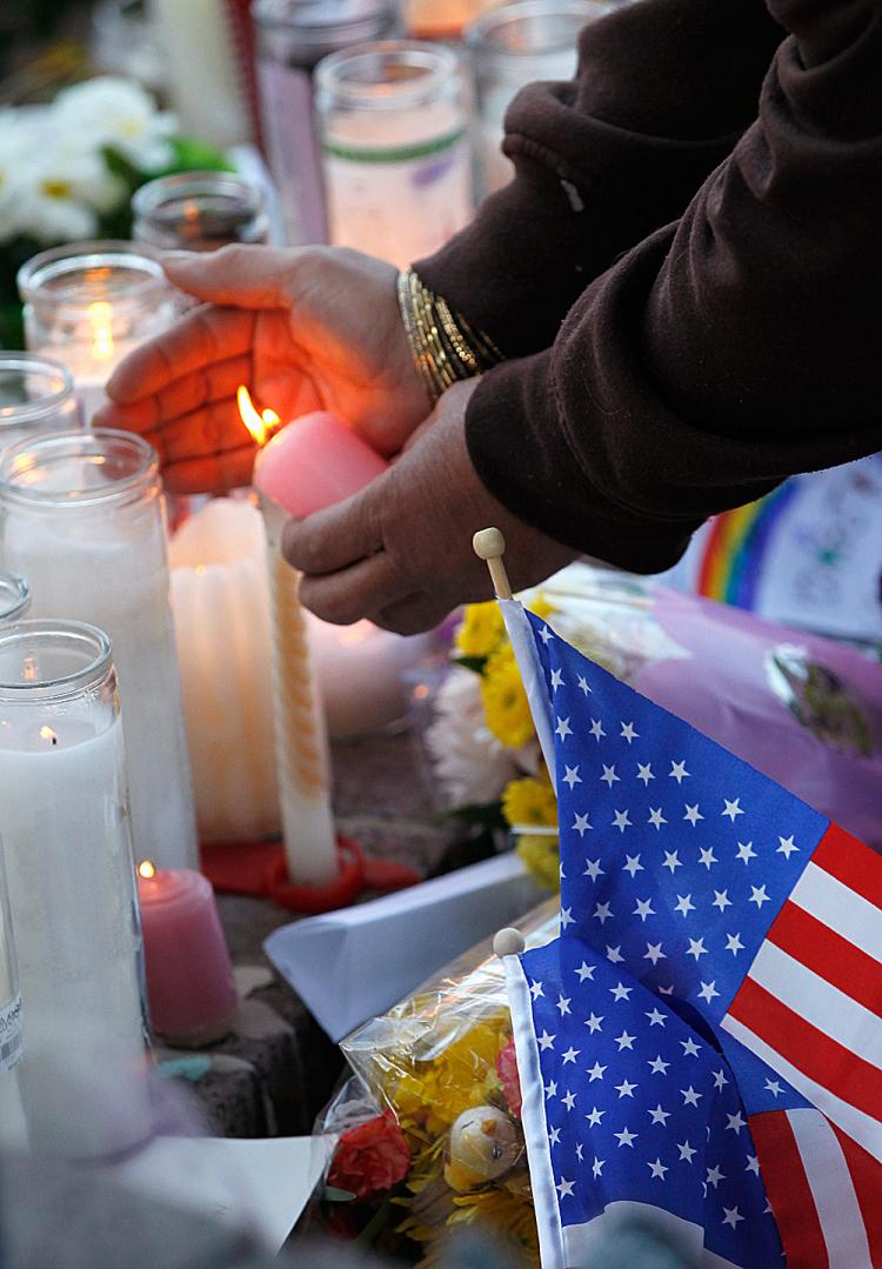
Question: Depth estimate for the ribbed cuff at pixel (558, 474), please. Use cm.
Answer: about 89.7 cm

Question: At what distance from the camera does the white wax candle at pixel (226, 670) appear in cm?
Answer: about 109.1 cm

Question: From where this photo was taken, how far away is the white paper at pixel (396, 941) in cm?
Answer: about 100.4 cm

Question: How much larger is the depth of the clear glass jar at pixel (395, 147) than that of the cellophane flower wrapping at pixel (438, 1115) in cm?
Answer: about 48.3 cm

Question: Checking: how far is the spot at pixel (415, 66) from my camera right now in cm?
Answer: about 138.6 cm

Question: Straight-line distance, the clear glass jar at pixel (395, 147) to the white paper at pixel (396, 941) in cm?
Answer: about 52.6 cm

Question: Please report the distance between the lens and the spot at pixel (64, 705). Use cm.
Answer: about 83.8 cm

